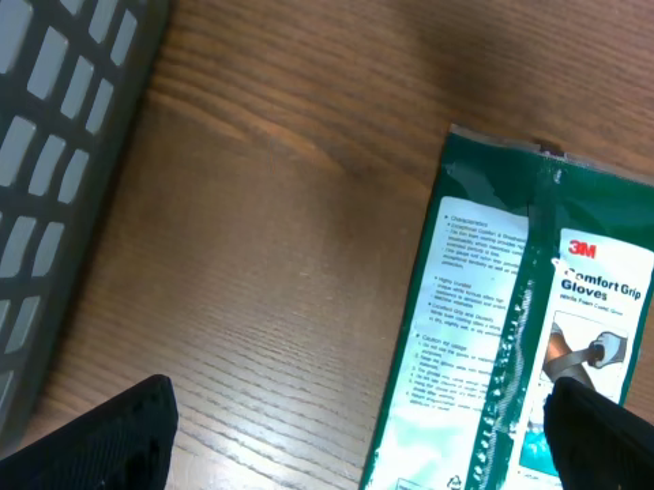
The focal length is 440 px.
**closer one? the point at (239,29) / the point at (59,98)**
the point at (59,98)

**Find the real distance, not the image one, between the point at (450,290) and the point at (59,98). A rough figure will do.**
20 centimeters

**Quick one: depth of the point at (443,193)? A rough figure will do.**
25 centimeters

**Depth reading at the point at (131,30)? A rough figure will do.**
23 centimeters

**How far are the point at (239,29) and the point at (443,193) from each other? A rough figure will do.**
16 centimeters

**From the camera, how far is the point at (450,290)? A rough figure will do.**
24 centimeters

